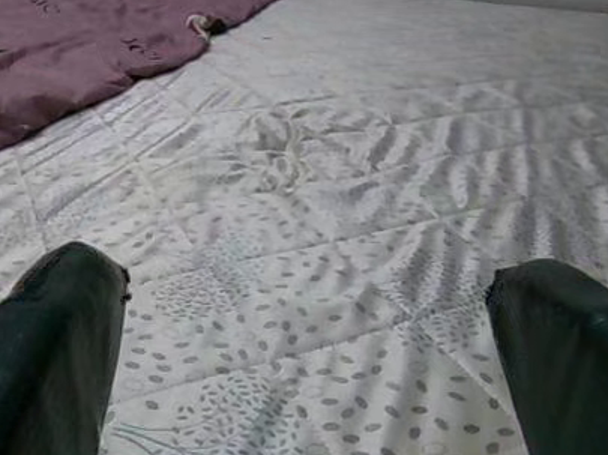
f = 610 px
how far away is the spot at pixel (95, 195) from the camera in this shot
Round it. approximately 50 cm
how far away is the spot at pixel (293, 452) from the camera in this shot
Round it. approximately 29 cm
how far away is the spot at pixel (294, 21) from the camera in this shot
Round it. approximately 106 cm
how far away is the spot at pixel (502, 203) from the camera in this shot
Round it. approximately 53 cm
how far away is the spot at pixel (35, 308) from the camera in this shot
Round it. approximately 7 cm
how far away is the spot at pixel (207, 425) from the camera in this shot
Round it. approximately 30 cm
